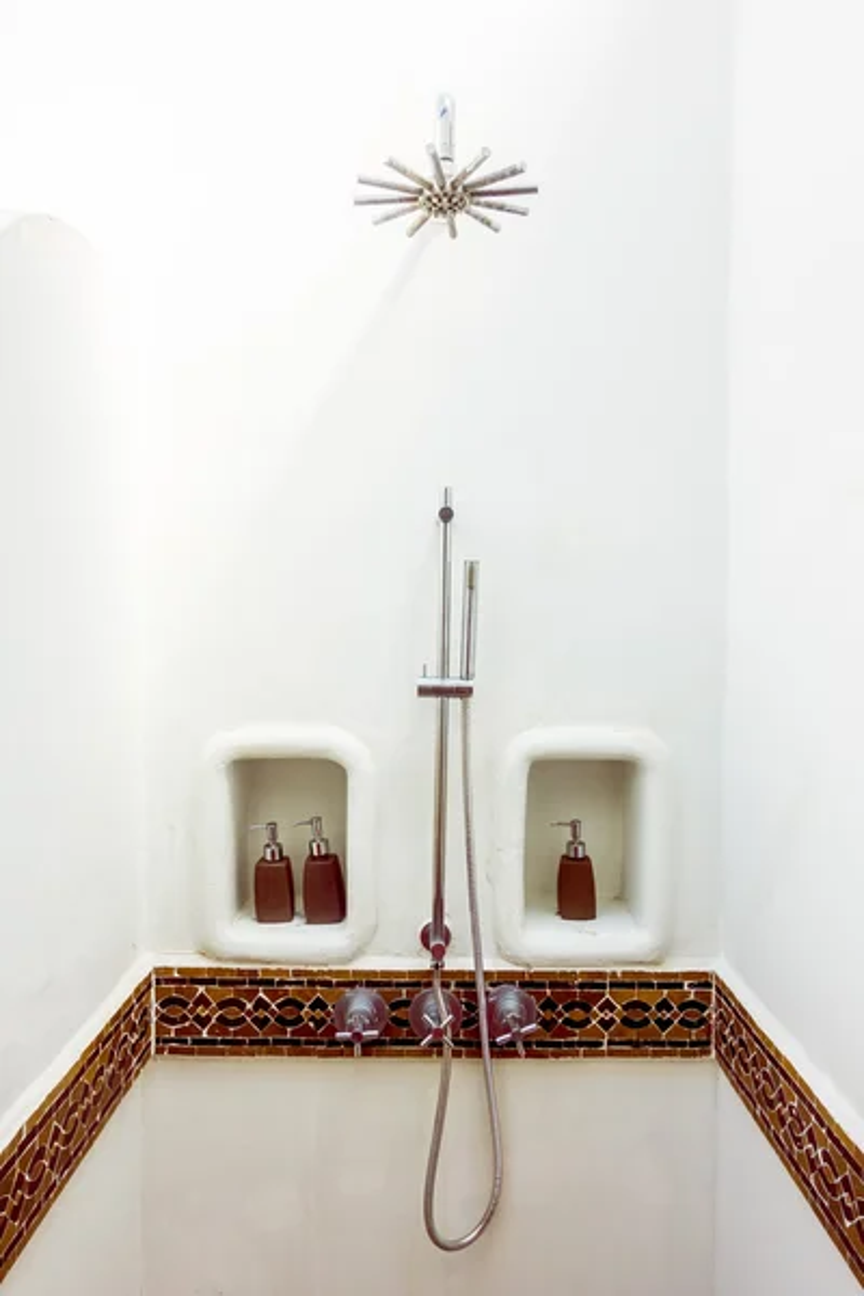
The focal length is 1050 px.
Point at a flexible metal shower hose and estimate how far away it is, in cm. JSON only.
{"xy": [484, 1040], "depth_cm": 166.0}
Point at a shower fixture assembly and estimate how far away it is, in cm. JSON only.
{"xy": [435, 936], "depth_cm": 169.8}
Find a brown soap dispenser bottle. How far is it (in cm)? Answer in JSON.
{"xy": [322, 878], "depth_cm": 176.5}
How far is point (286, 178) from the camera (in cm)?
174.0
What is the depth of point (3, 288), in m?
1.337
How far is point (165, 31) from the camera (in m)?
1.732
